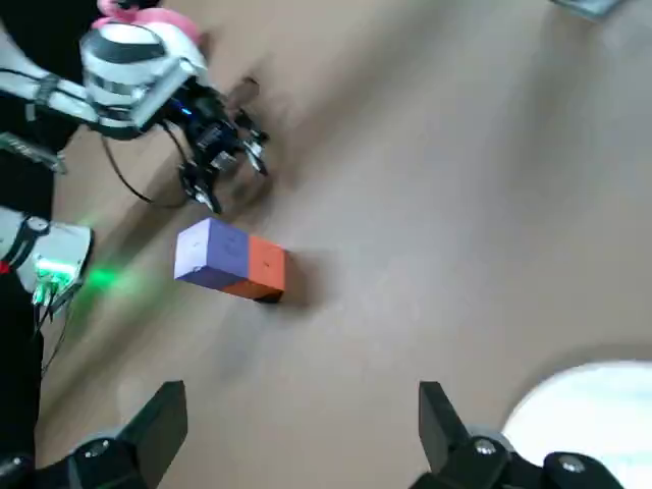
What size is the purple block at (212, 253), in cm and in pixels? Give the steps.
Physical span: about 8.2 cm
Opposite edges: (176, 251), (247, 255)
Apparent span = sqrt((247 - 176)^2 + (255 - 251)^2) = 71 px
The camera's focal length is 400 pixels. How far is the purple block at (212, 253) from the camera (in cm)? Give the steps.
Depth = focal length * physical span / apparent span = 400 * 8.2 / 71 = 46.2 cm
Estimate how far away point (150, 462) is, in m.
0.111
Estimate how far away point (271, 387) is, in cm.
47.2
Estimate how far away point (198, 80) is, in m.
0.615
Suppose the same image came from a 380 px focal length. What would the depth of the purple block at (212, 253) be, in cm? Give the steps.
Depth = focal length * physical span / apparent span = 380 * 8.2 / 71 = 43.9 cm
